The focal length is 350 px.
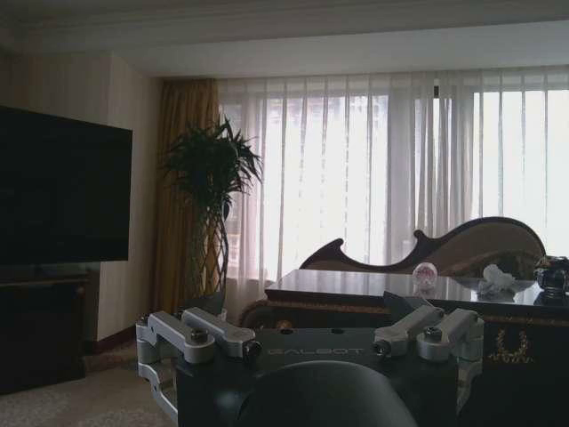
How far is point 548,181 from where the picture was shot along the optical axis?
2.859 metres

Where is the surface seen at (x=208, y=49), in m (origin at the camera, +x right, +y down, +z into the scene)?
(-0.564, -1.227, 2.532)

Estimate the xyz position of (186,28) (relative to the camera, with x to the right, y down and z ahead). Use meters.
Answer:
(-0.697, -1.329, 2.428)

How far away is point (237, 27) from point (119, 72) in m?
0.998

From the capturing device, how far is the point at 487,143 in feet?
9.702

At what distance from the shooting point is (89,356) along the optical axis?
250.4 centimetres

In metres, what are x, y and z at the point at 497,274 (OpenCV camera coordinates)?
(0.624, 0.167, 1.023)

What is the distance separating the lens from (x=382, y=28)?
7.284 ft

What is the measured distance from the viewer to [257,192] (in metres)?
3.262

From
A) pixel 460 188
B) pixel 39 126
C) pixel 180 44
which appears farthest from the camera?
pixel 460 188

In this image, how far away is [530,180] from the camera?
2887 mm

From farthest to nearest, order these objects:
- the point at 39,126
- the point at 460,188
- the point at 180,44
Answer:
the point at 460,188 → the point at 180,44 → the point at 39,126

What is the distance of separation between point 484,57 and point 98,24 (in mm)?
2867

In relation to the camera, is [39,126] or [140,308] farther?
[140,308]

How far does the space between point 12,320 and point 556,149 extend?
13.314ft

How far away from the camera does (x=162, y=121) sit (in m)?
3.224

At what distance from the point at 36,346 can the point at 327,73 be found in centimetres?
288.0

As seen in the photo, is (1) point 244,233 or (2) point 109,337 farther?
(1) point 244,233

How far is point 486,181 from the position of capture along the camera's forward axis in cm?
294.8

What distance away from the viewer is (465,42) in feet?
7.700

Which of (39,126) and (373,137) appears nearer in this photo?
(39,126)

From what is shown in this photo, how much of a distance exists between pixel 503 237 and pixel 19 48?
3.754m

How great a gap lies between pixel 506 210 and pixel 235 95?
102.46 inches
